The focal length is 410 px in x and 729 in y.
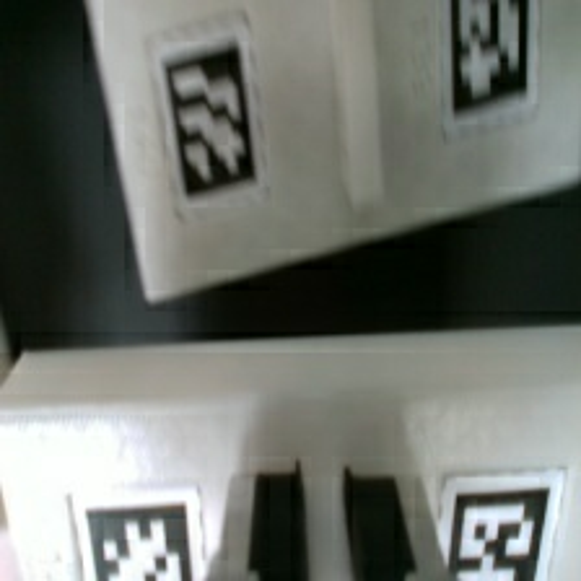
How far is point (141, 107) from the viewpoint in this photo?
0.334ft

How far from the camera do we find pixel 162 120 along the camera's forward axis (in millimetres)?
103

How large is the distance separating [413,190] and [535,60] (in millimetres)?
35

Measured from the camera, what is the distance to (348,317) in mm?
130

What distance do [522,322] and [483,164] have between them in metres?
0.041

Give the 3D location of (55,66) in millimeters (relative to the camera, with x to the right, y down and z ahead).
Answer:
(-64, -33, 110)

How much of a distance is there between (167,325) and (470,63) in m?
0.096

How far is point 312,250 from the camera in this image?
0.112 meters

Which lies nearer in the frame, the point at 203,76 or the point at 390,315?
the point at 203,76

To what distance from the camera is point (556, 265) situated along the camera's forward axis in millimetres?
129

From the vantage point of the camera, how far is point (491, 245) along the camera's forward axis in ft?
0.416

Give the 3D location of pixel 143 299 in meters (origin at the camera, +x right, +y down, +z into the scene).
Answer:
(-0.046, 0.002, 0.126)

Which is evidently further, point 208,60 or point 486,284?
point 486,284

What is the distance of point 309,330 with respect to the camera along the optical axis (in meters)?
0.130

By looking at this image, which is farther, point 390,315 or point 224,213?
point 390,315

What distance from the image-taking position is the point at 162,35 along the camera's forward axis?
0.099 meters

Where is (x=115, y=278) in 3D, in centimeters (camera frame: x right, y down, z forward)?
(-5.4, -0.1, 12.4)

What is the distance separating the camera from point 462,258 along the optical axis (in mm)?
127

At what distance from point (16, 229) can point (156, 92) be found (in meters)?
0.053

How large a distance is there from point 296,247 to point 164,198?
35 mm
